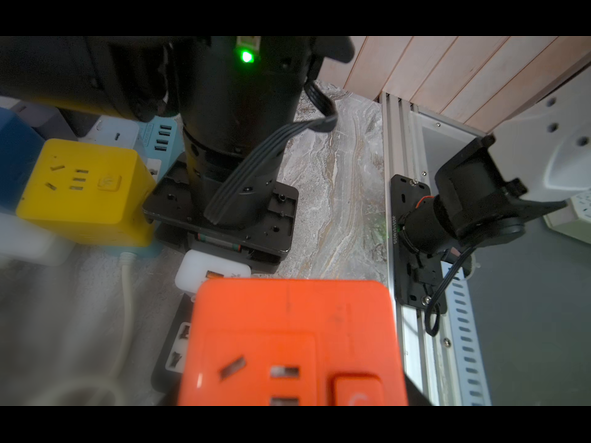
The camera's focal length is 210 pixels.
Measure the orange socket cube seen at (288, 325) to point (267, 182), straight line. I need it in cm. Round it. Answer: ~8 cm
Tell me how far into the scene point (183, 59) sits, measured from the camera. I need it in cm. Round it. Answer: Estimated at 8 cm.
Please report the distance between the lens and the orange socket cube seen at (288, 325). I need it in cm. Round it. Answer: I'd say 6 cm.
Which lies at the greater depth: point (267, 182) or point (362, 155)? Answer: Looks like point (362, 155).
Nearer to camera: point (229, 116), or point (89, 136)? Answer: Point (229, 116) is in front.
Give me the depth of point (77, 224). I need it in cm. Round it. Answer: Depth: 14 cm.
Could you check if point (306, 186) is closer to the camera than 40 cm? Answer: yes
